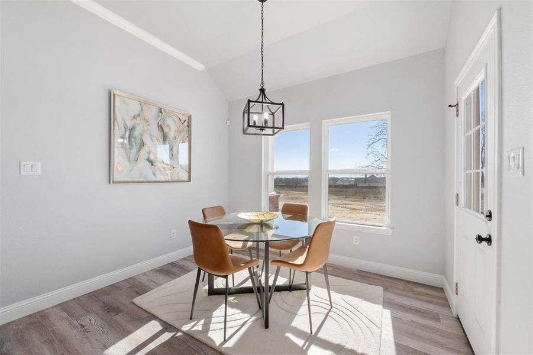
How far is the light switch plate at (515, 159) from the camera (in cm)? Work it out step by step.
Opposite edges: (515, 148), (515, 175)
Physical size ≈ 12.3 cm
Size in pixels = 175 - 148 = 27 px
Focal length ≈ 230 px
Distance from the camera = focal length × physical size / size in pixels = 230 × 12.3 / 27 = 104.8 cm
